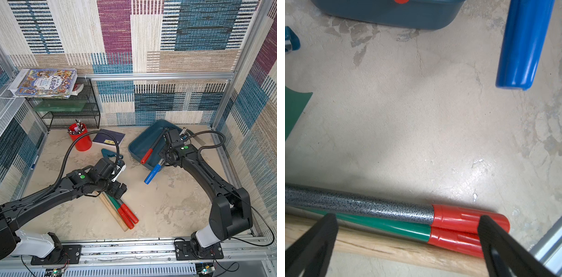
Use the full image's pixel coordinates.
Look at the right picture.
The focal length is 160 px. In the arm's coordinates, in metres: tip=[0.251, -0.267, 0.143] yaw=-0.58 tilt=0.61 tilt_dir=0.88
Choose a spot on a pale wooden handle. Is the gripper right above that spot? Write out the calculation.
Pale wooden handle: at (362, 242)
Where the gripper would land: (402, 184)
Offset right in the picture ≈ -0.050 m
Offset up in the picture ≈ -0.062 m
Picture right, in the arm's axes = (cos(yaw), sin(yaw)) = (cos(-0.58), sin(-0.58)) = (0.836, -0.548)
Picture up, in the arm's axes = (-sin(yaw), cos(yaw)) = (0.548, 0.836)
Move = offset right × picture right + offset up × picture up = -0.050 × (0.836, -0.548) + (-0.062) × (0.548, 0.836) = (-0.076, -0.024) m
New position = tip + move = (0.251, -0.267) + (-0.076, -0.024) = (0.175, -0.291) m
Length of the move = √((-0.076)² + (-0.024)²) = 0.080 m
Lined up (within 0.02 m)? 0.080 ≥ 0.02, so no
